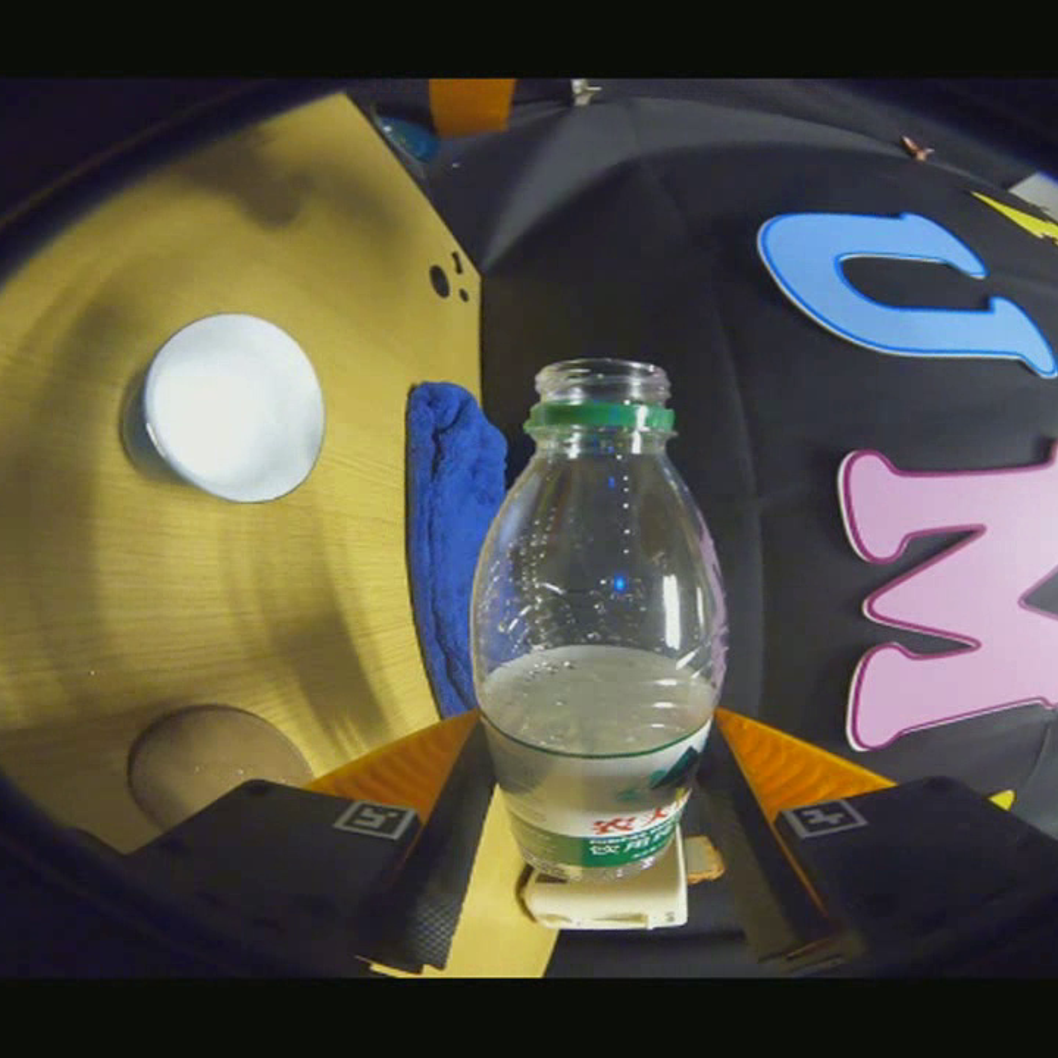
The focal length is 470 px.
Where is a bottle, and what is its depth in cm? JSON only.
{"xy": [597, 607], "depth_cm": 9.6}
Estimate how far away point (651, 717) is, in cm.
9.9
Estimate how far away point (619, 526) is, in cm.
9.8
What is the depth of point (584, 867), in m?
0.11
